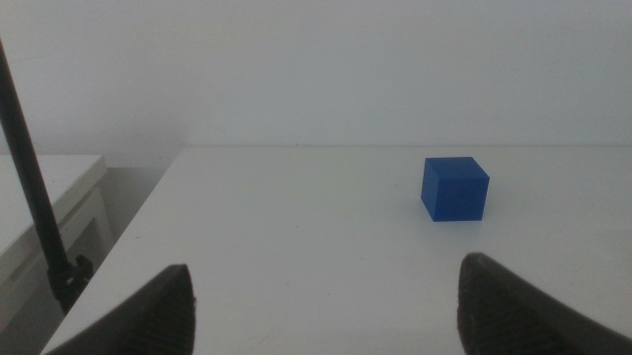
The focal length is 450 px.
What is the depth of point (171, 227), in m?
0.465
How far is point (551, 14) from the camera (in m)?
0.561
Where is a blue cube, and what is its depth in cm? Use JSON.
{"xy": [454, 189], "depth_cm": 44.6}
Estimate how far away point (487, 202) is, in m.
0.502
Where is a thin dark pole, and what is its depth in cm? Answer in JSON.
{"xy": [36, 197], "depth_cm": 43.2}
